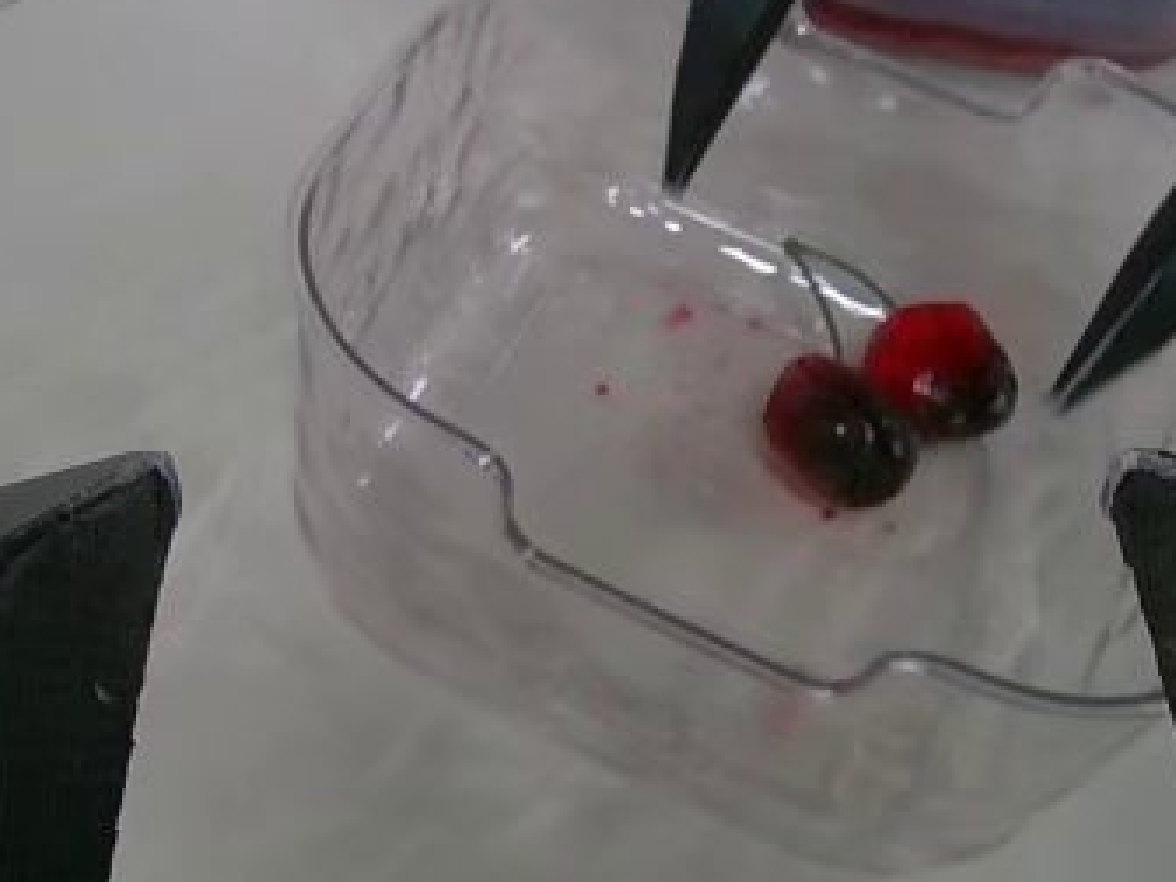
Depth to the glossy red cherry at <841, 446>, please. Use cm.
About 25.8 cm
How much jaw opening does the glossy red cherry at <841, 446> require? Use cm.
About 3.1 cm
